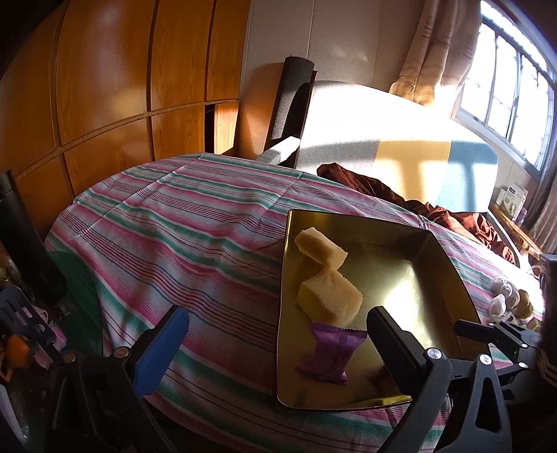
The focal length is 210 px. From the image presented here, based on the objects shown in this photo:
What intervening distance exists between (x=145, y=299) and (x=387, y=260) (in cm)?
37.6

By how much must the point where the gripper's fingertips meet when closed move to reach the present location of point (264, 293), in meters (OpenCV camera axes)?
(-0.017, 0.028, 0.137)

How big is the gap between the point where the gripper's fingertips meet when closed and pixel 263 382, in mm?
114

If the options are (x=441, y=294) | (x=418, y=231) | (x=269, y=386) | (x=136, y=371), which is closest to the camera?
(x=136, y=371)

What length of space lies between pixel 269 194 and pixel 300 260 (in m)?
0.198

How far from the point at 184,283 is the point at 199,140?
3.213ft

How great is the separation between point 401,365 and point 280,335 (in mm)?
172

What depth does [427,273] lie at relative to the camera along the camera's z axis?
31.6 centimetres

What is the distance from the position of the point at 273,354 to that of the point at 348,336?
81mm

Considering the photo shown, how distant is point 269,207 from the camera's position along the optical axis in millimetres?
426

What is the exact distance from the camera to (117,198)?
1.347ft

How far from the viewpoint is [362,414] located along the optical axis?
0.151 metres

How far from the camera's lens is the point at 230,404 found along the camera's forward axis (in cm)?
15.9

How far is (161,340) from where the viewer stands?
0.255 ft

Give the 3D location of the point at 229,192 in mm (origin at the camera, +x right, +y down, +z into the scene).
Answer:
(-106, -116, 463)

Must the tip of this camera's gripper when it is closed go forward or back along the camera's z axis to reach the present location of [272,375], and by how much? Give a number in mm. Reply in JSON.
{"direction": "forward", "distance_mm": 56}

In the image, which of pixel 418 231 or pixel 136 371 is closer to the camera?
pixel 136 371

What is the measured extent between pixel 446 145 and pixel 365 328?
3.448ft

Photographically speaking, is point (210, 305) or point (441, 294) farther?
point (441, 294)

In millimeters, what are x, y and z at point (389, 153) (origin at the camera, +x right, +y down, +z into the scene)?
(536, -433, 852)

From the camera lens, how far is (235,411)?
0.153 meters

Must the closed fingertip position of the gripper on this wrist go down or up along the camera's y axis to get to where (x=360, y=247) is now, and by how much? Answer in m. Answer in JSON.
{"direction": "up", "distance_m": 0.029}

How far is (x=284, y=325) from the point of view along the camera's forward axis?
23.4cm

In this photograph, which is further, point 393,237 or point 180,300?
point 393,237

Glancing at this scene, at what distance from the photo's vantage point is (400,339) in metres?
0.073

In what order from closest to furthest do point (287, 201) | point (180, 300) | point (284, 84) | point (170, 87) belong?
point (180, 300) → point (287, 201) → point (170, 87) → point (284, 84)

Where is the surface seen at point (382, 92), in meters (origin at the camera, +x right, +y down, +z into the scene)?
(0.510, -0.735, 0.754)
